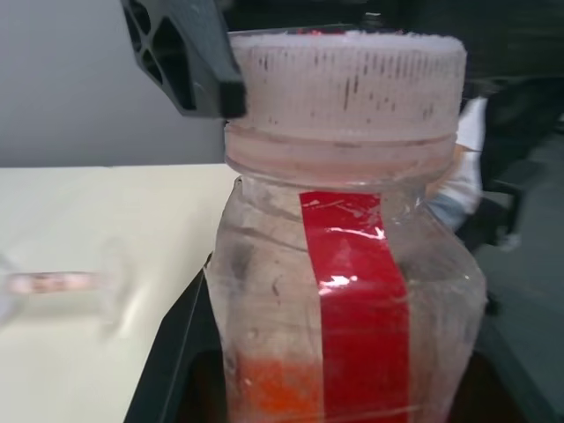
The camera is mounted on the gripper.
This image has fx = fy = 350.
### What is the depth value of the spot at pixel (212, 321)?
2.4 in

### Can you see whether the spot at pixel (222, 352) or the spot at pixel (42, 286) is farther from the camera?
The spot at pixel (42, 286)

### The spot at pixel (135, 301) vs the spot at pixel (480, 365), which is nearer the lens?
The spot at pixel (480, 365)

